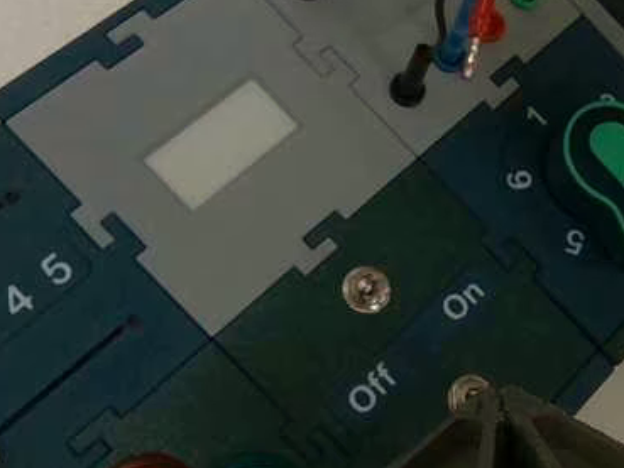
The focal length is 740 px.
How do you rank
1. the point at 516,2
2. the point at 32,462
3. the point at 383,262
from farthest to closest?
the point at 516,2 → the point at 383,262 → the point at 32,462

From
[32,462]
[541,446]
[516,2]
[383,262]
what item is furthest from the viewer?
[516,2]

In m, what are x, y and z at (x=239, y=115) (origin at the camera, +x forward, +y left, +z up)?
(0.276, 0.024, 0.042)

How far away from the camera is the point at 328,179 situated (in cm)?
27.1

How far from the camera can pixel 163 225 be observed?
263 mm

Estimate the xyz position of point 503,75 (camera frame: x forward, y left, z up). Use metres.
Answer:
(0.287, -0.076, 0.063)

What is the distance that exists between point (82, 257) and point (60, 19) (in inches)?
6.42

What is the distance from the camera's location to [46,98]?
0.272m

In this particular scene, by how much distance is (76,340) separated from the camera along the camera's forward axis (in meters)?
0.250

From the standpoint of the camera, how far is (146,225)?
26.2 centimetres

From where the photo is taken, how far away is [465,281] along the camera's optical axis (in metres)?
0.263

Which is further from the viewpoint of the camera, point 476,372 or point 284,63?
point 284,63

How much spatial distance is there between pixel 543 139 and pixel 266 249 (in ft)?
0.379

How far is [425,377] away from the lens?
25.3cm

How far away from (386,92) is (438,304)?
0.274 ft

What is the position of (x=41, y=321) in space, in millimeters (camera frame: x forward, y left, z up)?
(251, 84, -29)

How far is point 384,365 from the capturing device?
25.4 centimetres

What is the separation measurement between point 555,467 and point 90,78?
0.226m

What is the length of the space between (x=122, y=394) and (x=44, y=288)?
4.2 centimetres

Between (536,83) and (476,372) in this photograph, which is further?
(536,83)

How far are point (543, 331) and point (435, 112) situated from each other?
0.093 meters

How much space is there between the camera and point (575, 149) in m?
0.258
